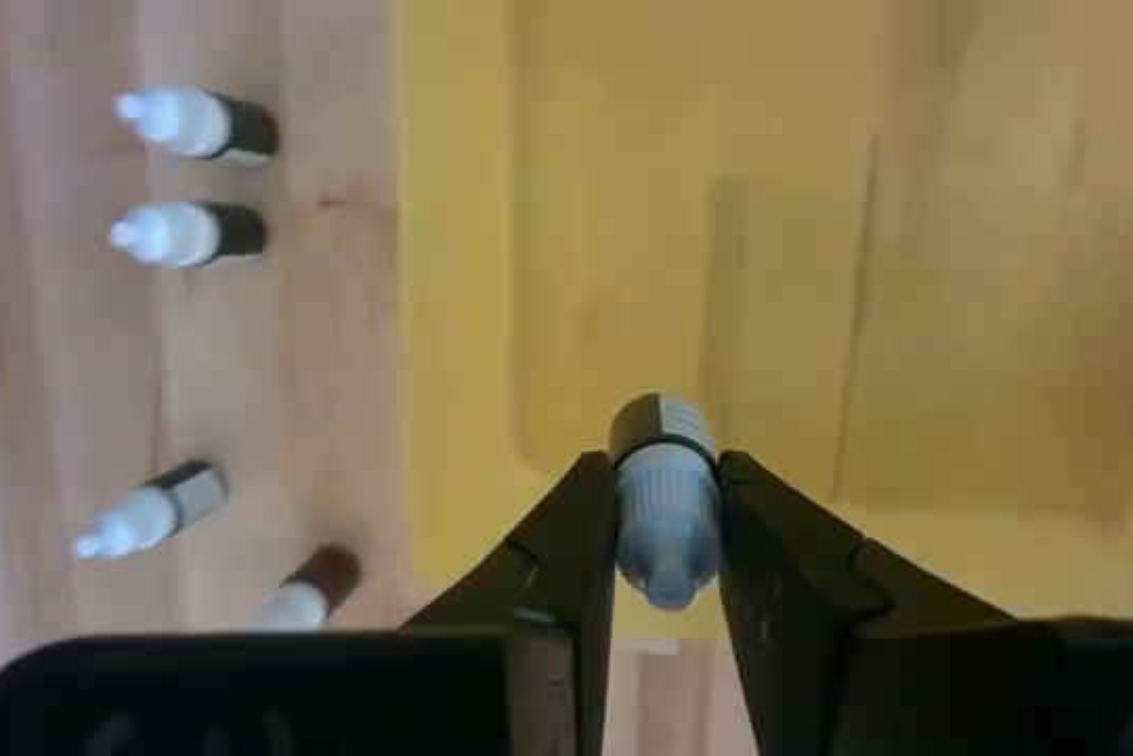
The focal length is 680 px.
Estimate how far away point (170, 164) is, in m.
0.21
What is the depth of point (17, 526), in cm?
24.6
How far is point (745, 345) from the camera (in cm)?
20.7
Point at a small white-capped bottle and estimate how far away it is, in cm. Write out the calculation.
Pixel: (202, 124)
Edges: (117, 107), (277, 139)
Span in pixels = √((277 - 117)² + (139 - 107)²) = 163 px
True span ≈ 4.5 cm
Depth = focal length · true span / span in pixels = 680 · 4.5 / 163 = 18.8 cm
